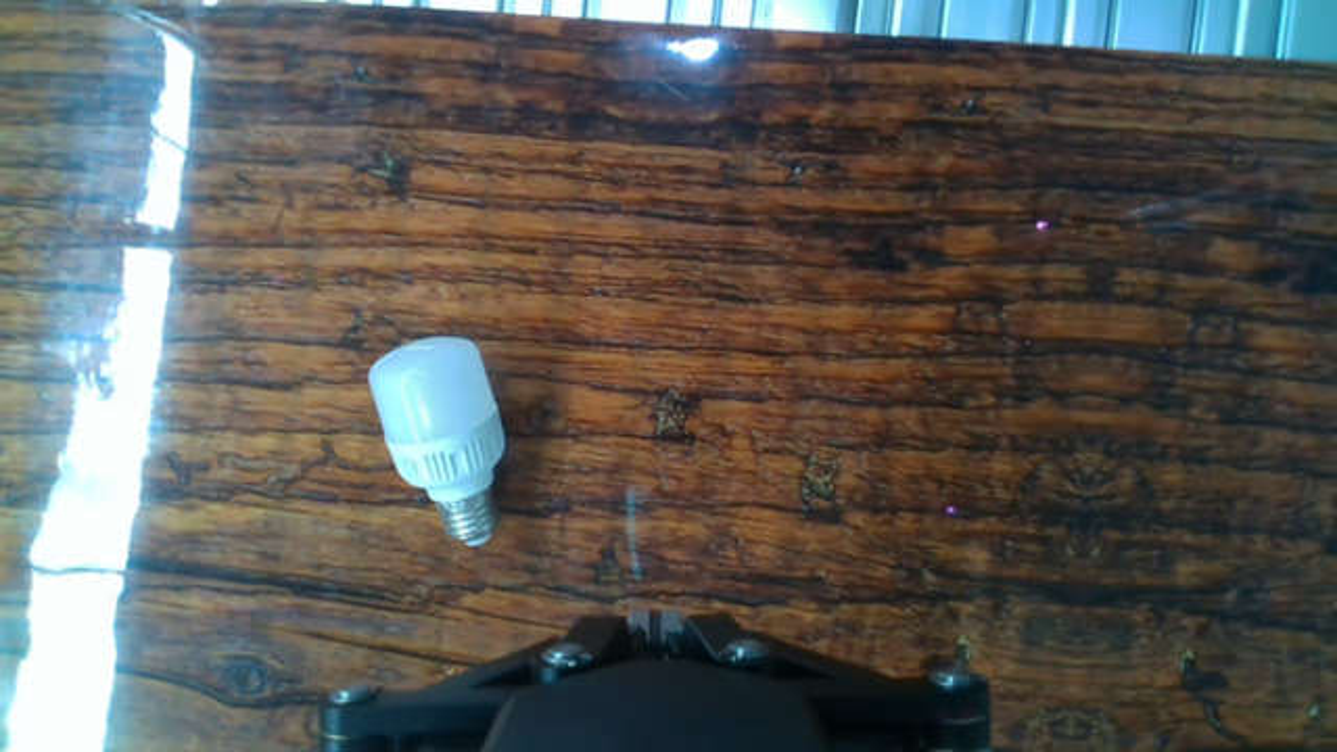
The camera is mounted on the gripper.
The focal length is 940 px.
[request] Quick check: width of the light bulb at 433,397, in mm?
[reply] 47 mm
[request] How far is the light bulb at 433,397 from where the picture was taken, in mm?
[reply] 397 mm
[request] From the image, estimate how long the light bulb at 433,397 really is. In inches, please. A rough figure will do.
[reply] 4 in
